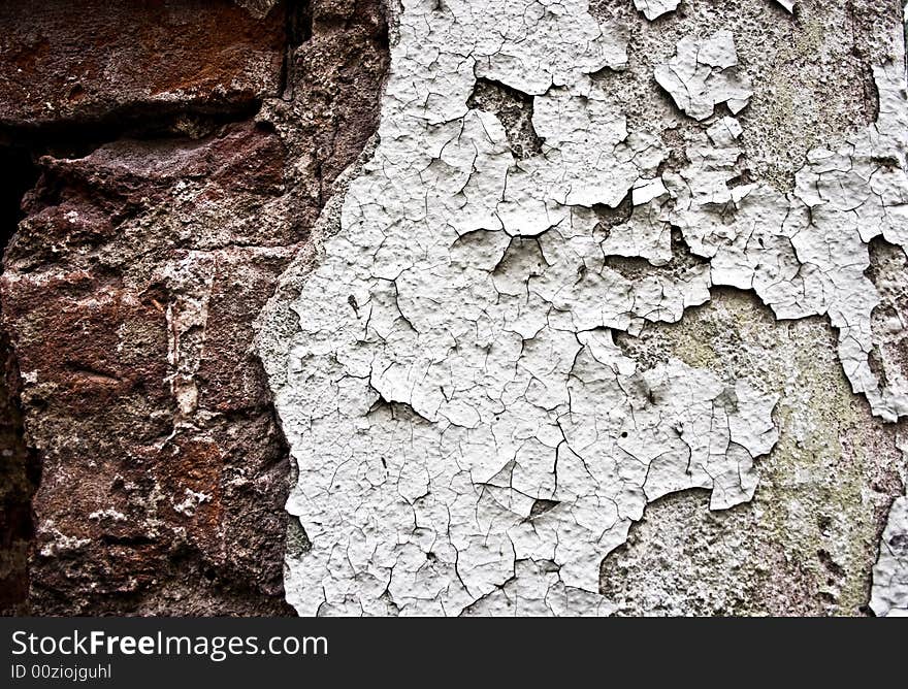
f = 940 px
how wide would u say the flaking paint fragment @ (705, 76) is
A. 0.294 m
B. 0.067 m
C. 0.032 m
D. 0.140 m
C.
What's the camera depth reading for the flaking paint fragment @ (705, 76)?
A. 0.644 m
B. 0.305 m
B.
